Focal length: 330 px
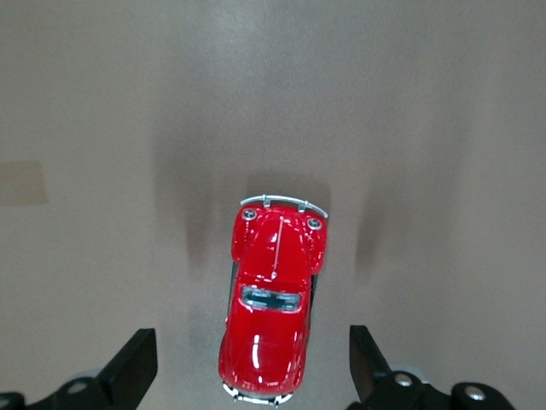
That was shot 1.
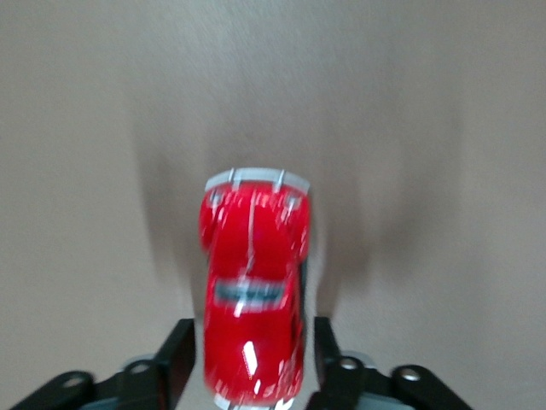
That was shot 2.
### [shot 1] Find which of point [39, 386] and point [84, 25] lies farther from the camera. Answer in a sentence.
It would be point [39, 386].

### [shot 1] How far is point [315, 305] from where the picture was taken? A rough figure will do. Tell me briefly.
Close to 174 millimetres.

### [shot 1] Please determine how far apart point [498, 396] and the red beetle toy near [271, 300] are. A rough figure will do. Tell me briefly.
Looks like 80 millimetres.

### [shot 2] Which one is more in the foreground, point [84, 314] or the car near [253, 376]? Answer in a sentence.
The car near [253, 376] is the nearer one.

